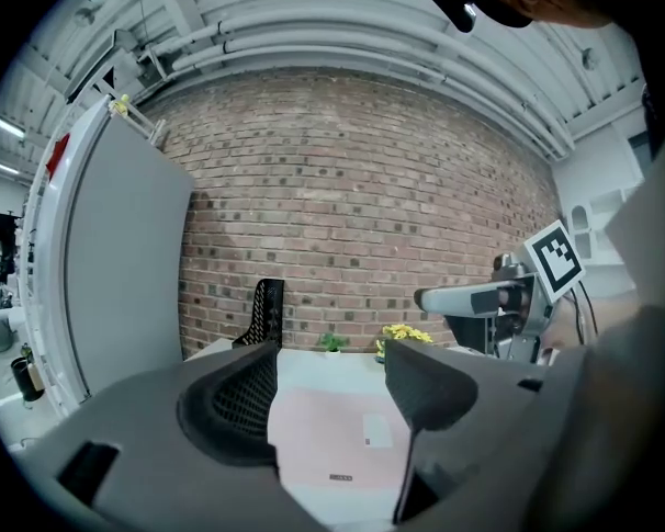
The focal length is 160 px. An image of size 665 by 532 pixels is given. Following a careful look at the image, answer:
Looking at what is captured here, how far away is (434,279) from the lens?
2.403 feet

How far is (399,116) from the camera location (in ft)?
2.419

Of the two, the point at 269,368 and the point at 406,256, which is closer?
the point at 269,368

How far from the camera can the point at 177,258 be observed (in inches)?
22.39

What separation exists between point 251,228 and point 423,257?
79.8 cm

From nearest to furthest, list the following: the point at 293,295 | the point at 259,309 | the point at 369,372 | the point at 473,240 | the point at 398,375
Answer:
the point at 398,375, the point at 369,372, the point at 259,309, the point at 293,295, the point at 473,240

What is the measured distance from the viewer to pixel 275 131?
689mm

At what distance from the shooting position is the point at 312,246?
27.41 inches

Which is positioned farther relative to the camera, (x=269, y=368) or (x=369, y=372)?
(x=369, y=372)

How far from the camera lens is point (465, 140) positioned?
77.0 centimetres

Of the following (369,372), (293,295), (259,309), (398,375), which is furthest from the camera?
(293,295)

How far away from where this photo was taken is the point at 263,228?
2.241ft

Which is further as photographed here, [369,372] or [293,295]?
[293,295]

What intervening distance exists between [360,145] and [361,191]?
26.6cm

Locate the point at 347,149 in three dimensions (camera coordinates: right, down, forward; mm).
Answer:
(74, -573, 712)

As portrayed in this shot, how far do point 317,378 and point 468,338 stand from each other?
18.82 inches

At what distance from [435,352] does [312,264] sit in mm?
648

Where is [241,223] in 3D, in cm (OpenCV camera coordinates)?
(-40.7, -19.2, 67.6)

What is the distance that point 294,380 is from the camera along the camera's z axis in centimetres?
46.8

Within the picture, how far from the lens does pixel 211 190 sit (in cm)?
66.5

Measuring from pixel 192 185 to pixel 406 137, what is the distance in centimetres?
113.2

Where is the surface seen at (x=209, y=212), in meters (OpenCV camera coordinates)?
(-0.594, -0.257, 0.664)

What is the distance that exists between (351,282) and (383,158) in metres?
0.635
